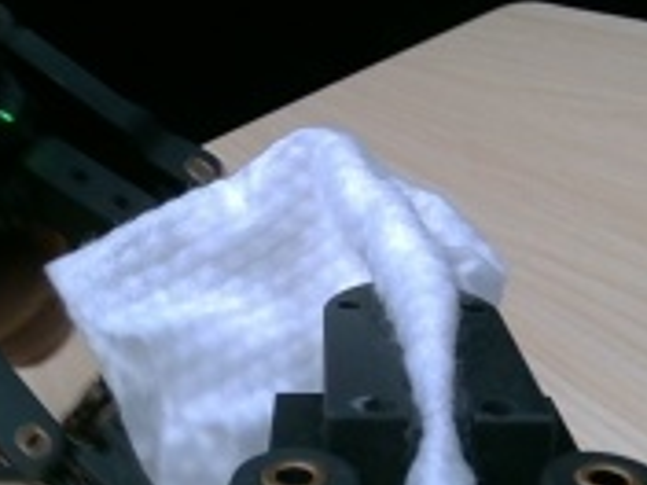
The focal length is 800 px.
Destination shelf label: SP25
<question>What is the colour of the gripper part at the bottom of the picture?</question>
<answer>The gripper part is black.</answer>
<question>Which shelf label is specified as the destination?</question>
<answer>Shelf label SP25.</answer>
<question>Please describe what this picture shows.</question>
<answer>The picture shows a dark robotic gripper holding a piece of soft, white, textured material, with a light wood-grain surface behind it.</answer>
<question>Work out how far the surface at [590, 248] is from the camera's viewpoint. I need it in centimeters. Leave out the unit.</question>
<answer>35</answer>
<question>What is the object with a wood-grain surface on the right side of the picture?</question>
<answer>It appears to be a table top.</answer>
